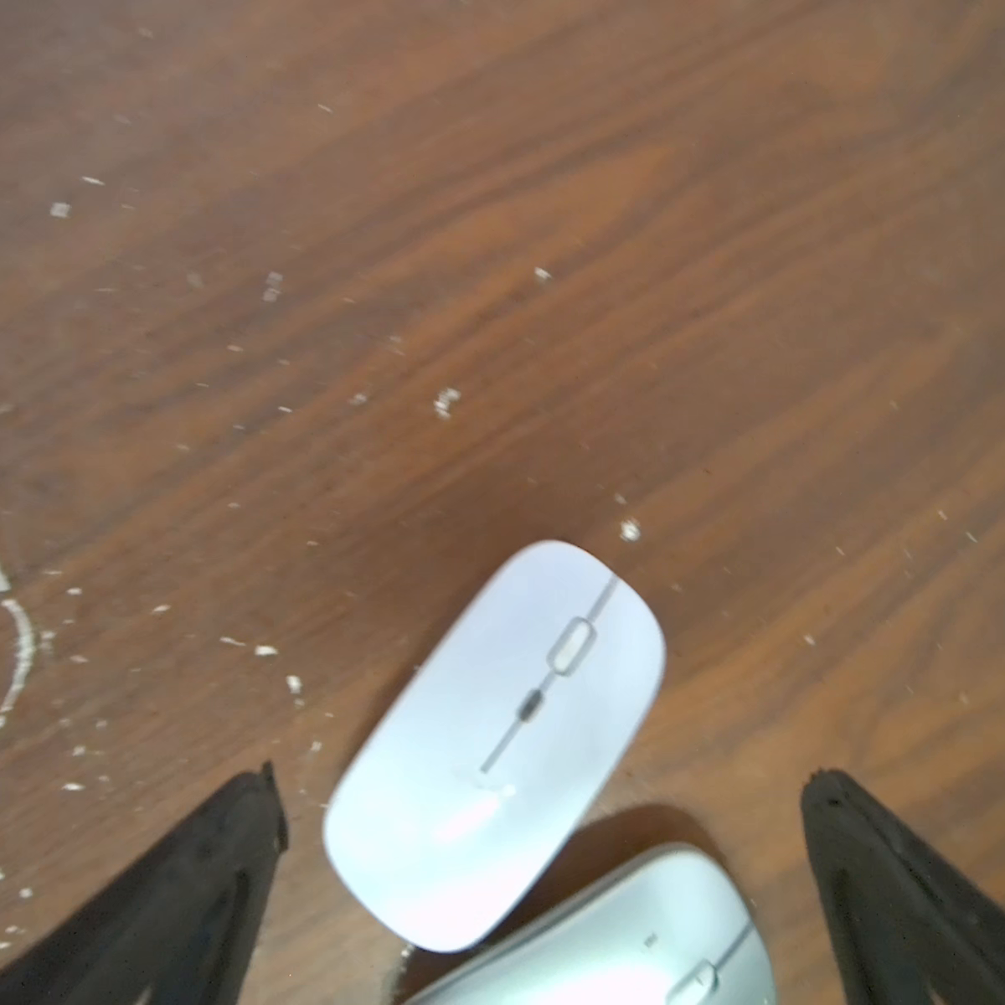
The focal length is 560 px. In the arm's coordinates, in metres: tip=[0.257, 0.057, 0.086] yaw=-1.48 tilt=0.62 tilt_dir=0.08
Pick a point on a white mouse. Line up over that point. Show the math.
White mouse: at (490, 739)
Spot straight below the gripper: (529, 727)
Offset right in the image ≈ -0.010 m
Offset up in the image ≈ -0.003 m
Image right, in the arm's axes = (cos(yaw), sin(yaw)) = (cos(-1.48), sin(-1.48)) = (0.091, -0.996)
Image up, in the arm's axes = (-sin(yaw), cos(yaw)) = (0.996, 0.091)
Move = offset right × image right + offset up × image up = -0.010 × (0.091, -0.996) + (-0.003) × (0.996, 0.091) = (-0.004, 0.010) m
Target = tip + move = (0.257, 0.057) + (-0.004, 0.010) = (0.253, 0.067) m
Distance to move = √((-0.004)² + 0.010²) = 0.011 m
Already lined up (within 0.02 m)? 0.011 < 0.02, so yes
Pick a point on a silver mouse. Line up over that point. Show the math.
Silver mouse: at (629, 930)
Spot straight below the gripper: (529, 727)
Offset right in the image ≈ 0.027 m
Offset up in the image ≈ -0.049 m
Image right, in the arm's axes = (cos(yaw), sin(yaw)) = (cos(-1.48), sin(-1.48)) = (0.091, -0.996)
Image up, in the arm's axes = (-sin(yaw), cos(yaw)) = (0.996, 0.091)
Move = offset right × image right + offset up × image up = 0.027 × (0.091, -0.996) + (-0.049) × (0.996, 0.091) = (-0.046, -0.031) m
Target = tip + move = (0.257, 0.057) + (-0.046, -0.031) = (0.211, 0.026) m
Distance to move = √((-0.046)² + (-0.031)²) = 0.055 m
Already lined up (within 0.02 m)? 0.055 ≥ 0.02, so no
